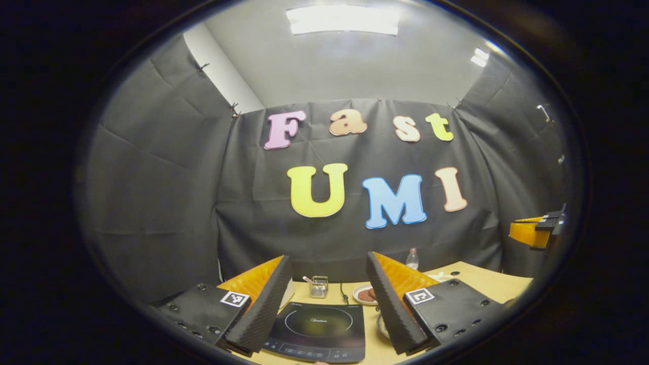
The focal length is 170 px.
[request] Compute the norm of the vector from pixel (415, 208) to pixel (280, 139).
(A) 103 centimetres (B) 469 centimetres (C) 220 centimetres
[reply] (A) 103 centimetres
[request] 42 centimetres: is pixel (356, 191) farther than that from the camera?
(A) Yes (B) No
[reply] (A) Yes
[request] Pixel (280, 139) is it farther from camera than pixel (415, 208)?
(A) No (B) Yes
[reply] (B) Yes
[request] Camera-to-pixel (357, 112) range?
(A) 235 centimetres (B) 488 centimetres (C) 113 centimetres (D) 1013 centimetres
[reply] (C) 113 centimetres
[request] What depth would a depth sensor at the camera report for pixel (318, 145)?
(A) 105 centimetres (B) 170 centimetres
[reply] (A) 105 centimetres
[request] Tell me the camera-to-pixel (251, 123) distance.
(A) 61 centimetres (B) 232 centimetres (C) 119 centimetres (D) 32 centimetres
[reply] (C) 119 centimetres
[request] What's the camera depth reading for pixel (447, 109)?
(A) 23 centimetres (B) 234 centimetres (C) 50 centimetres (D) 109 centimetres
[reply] (D) 109 centimetres
